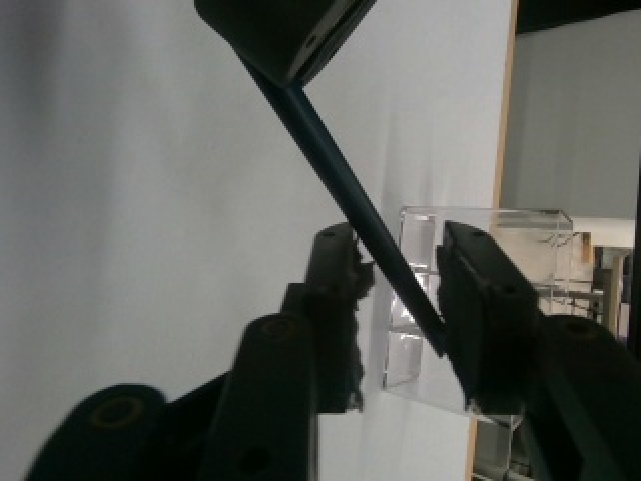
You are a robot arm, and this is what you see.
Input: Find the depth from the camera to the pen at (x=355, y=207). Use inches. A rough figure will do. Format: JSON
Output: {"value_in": 4}
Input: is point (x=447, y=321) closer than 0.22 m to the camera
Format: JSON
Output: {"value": true}
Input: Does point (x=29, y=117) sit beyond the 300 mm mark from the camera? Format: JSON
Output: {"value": false}
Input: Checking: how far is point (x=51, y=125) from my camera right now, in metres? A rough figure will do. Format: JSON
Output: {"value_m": 0.13}
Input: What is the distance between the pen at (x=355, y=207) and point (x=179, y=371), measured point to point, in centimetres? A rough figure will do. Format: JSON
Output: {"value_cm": 11}
